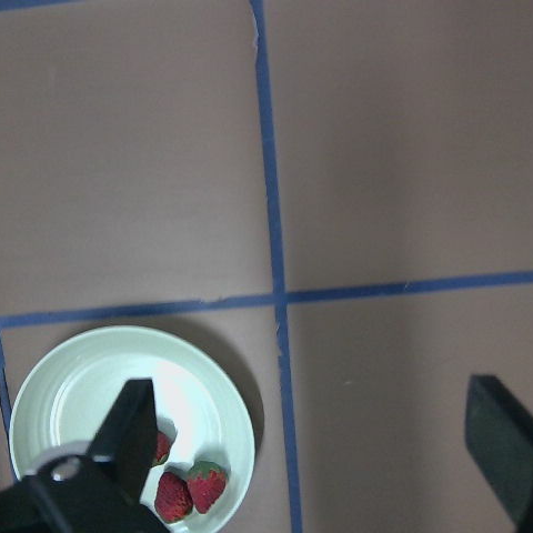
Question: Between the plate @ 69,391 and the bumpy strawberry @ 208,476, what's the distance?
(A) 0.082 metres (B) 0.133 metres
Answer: (B) 0.133 metres

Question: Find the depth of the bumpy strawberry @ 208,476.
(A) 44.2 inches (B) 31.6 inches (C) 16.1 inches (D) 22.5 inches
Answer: (C) 16.1 inches

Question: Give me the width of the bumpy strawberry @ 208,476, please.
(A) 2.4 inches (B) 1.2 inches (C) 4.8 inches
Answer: (B) 1.2 inches

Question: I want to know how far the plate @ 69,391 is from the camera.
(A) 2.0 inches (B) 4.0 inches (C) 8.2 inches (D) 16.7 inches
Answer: (D) 16.7 inches

